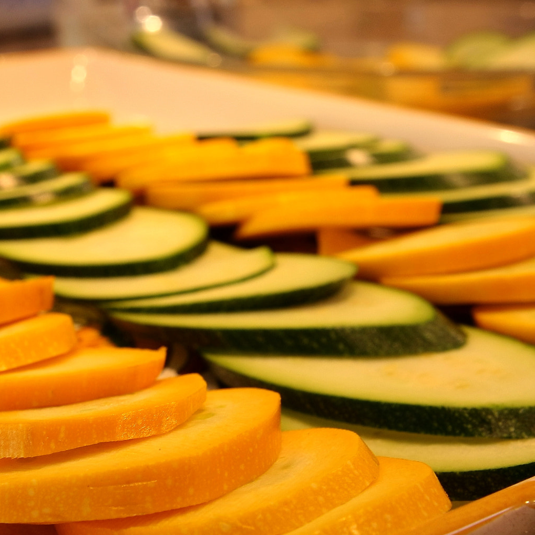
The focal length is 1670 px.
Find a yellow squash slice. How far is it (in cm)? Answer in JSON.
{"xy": [129, 469], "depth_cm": 30.6}
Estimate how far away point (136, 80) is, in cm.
71.3
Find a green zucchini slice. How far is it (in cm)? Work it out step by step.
Pixel: (310, 328)
Opposite edges: (116, 325), (455, 328)
Size in the image = sqrt((455 - 116)**2 + (328 - 325)**2) = 339 px
Real size ~ 7.8 cm
Distance from the camera = focal length * real size / size in the image = 1670 * 7.8 / 339 = 38.4 cm
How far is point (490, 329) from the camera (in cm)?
40.1
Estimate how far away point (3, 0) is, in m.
0.91
